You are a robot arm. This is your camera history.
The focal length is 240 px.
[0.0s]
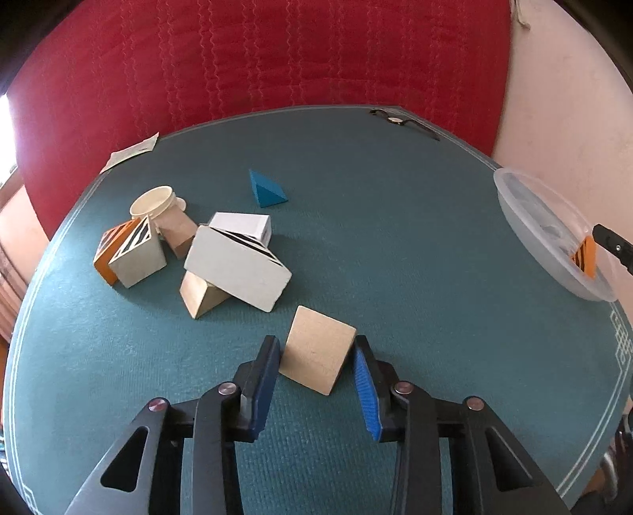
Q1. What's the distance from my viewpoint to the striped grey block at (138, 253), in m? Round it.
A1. 0.14 meters

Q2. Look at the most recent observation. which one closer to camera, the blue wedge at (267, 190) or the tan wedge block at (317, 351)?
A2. the tan wedge block

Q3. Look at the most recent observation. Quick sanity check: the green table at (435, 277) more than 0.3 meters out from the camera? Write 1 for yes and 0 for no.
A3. 0

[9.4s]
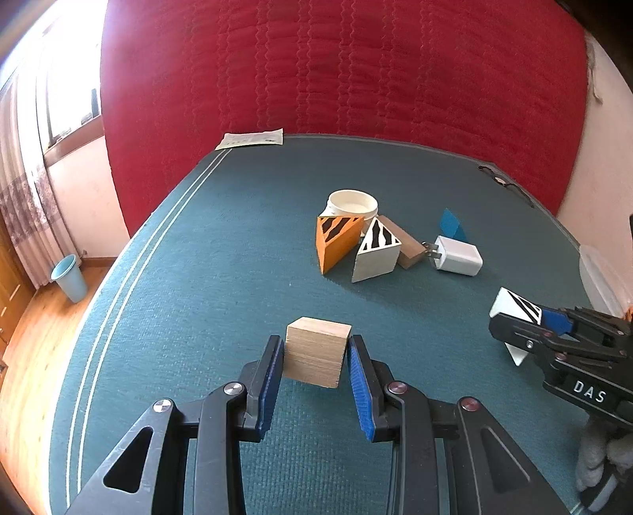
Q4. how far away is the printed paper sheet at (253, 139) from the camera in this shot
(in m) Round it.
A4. 0.47 meters

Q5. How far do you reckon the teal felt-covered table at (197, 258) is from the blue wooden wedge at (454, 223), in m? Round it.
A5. 0.26 meters

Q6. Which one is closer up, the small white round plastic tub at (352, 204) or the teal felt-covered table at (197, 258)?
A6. the teal felt-covered table

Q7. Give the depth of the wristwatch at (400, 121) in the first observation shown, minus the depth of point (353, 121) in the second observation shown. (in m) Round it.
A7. -0.12 meters

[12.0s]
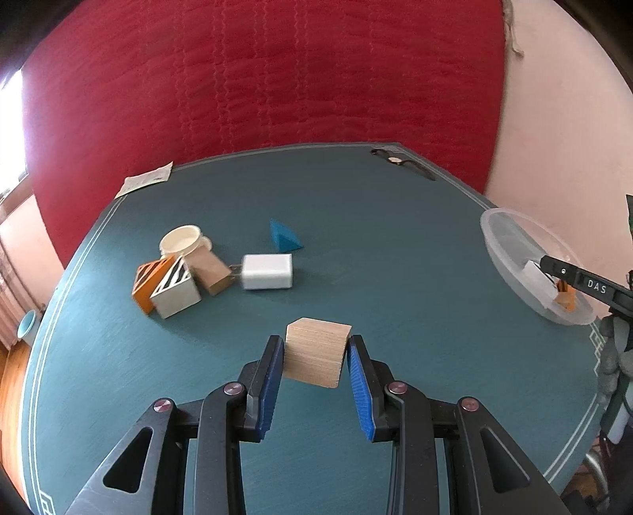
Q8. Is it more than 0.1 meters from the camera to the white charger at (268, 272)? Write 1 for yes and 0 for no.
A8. 1

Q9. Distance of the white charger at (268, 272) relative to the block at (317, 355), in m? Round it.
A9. 0.11 meters

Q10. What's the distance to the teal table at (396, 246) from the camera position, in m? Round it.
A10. 0.27 meters

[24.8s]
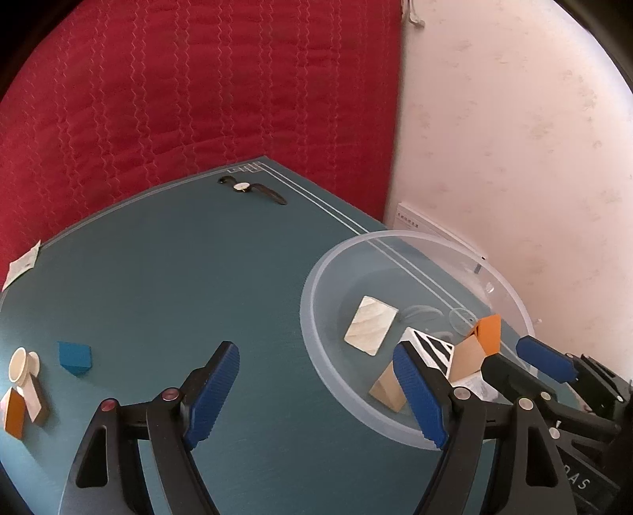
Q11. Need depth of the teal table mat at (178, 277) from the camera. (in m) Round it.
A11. 0.24 meters

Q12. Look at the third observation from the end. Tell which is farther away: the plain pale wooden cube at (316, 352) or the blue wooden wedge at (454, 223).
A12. the blue wooden wedge

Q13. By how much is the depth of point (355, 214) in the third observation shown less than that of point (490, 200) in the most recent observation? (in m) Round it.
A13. 0.26 meters

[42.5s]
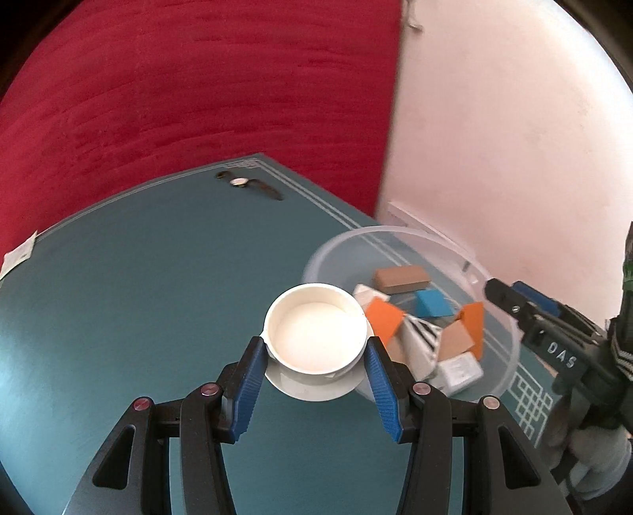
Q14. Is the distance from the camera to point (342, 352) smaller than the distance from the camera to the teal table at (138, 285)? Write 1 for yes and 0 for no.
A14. 1

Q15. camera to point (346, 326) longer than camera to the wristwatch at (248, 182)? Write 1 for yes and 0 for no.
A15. 0

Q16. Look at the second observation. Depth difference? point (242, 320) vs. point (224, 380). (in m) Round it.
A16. 0.03 meters

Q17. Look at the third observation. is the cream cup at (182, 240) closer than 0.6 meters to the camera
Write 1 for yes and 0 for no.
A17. 1

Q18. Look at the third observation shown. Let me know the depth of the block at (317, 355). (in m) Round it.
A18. 0.12 meters

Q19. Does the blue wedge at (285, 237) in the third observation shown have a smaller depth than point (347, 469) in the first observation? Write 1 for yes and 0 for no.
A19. 0

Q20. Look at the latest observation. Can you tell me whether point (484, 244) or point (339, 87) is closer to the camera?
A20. point (339, 87)

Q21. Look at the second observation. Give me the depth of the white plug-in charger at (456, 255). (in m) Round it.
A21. 0.19 meters

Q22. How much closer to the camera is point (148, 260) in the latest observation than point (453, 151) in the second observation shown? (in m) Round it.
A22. 0.30 meters

